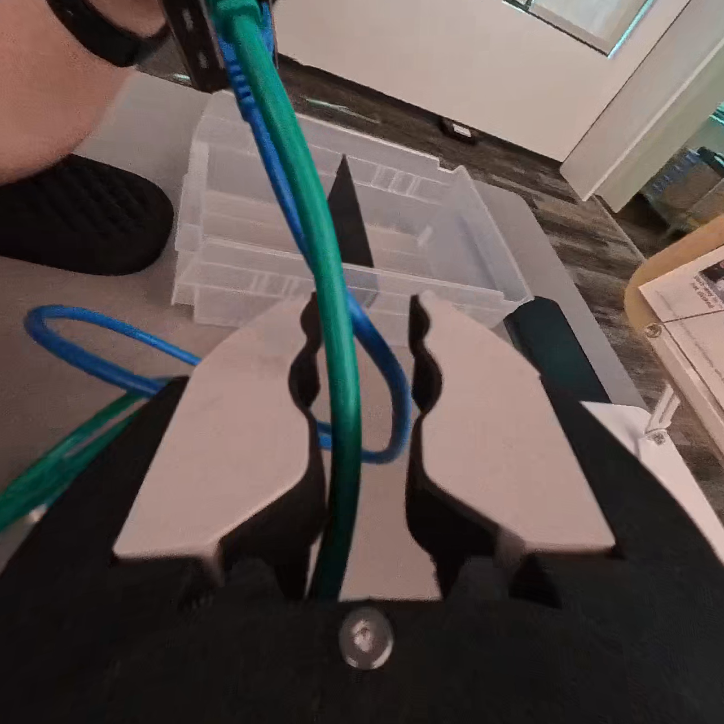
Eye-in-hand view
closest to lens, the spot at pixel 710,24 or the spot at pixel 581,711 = The spot at pixel 581,711.
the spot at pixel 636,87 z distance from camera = 2784 mm.
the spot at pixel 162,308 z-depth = 367 mm.
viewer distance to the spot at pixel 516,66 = 2680 mm.
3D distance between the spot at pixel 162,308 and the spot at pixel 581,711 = 376 mm.
